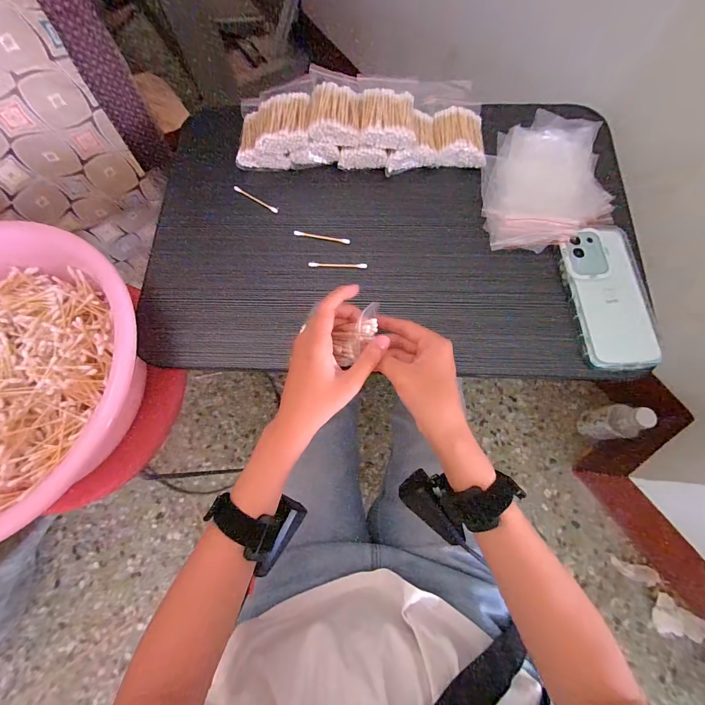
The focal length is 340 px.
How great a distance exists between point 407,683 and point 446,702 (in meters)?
0.03

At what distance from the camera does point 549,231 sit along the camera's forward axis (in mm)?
377

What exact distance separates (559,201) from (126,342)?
0.51 meters

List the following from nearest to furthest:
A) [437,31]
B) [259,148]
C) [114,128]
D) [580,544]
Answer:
[259,148] → [114,128] → [580,544] → [437,31]

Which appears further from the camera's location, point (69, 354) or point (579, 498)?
point (579, 498)

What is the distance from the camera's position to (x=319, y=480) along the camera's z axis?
46.4cm

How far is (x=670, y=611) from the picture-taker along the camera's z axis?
0.68 metres

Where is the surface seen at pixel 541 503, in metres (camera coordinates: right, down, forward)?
(0.421, 0.336, 0.754)

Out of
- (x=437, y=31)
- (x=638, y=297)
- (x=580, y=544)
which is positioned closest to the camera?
(x=638, y=297)

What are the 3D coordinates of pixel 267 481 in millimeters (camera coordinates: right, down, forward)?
(-74, 112, 294)

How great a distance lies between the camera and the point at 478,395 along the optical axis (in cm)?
83.6

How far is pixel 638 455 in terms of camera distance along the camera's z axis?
2.389 ft

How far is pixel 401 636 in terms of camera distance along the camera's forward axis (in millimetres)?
315

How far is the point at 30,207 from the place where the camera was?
0.48 meters

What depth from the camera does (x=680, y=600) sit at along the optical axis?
0.69m

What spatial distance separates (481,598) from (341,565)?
0.505 ft

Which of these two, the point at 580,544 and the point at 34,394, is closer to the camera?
the point at 34,394

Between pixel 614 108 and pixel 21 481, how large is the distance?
92.8cm

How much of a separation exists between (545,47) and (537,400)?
0.69 meters

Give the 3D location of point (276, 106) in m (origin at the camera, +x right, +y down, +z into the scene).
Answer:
(-0.094, -0.304, 0.418)

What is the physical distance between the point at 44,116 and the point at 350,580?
0.68 meters

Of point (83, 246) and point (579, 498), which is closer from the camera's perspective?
point (83, 246)

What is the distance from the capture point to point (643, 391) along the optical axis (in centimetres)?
71.7
